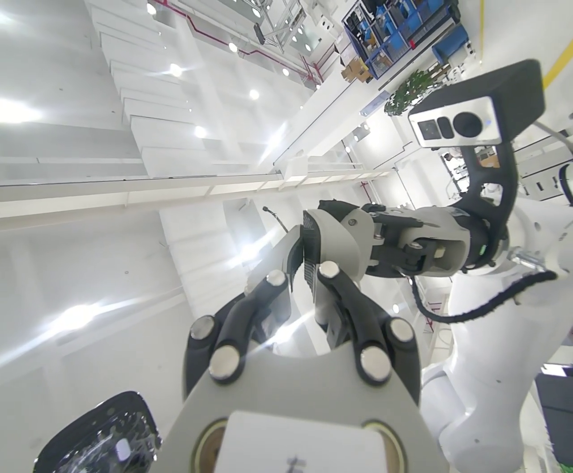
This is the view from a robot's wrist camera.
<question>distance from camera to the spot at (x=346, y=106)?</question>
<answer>approximately 193.1 inches</answer>
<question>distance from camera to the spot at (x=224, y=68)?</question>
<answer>approximately 201.2 inches</answer>
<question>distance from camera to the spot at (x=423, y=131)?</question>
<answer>approximately 6.5 inches</answer>
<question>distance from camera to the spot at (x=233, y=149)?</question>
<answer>approximately 185.3 inches</answer>
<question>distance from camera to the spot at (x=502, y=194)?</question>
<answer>approximately 6.3 inches</answer>
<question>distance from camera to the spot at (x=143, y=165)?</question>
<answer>approximately 149.4 inches</answer>
